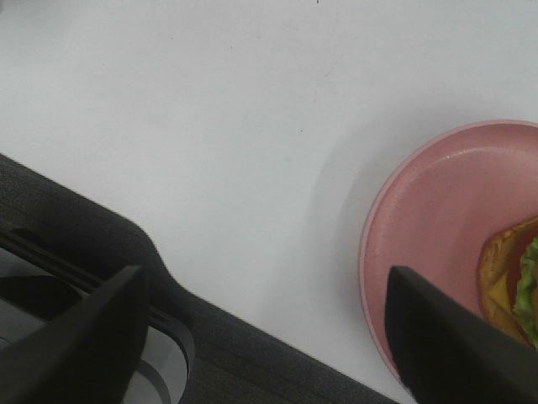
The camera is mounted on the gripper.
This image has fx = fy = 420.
From the fingertips, the distance to the burger seen at (x=510, y=284) comes to 20.3 cm.
Measured at the fingertips, my distance to the pink plate seen at (x=419, y=210) is 21.2 cm.
